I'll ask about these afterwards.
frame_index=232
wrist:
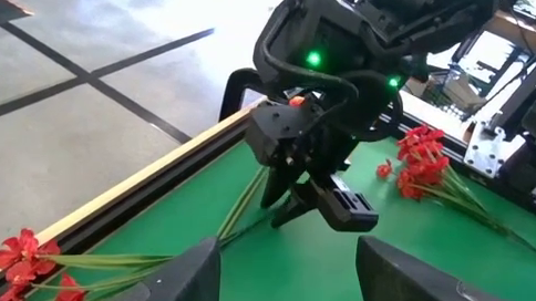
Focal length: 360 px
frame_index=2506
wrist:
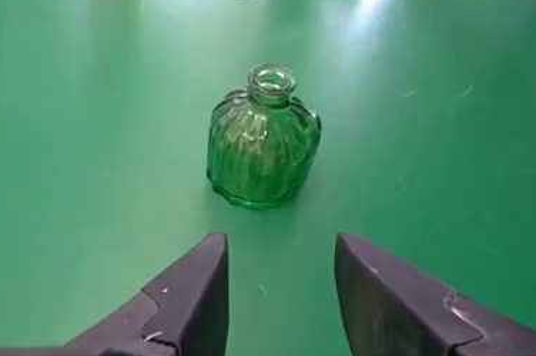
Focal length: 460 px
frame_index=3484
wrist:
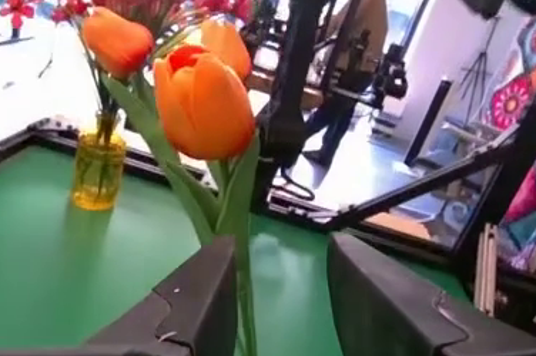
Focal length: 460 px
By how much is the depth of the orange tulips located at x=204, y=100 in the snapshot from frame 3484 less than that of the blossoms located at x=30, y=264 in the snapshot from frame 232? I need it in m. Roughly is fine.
0.13
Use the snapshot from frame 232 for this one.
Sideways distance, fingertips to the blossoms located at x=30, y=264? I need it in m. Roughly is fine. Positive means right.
-0.20
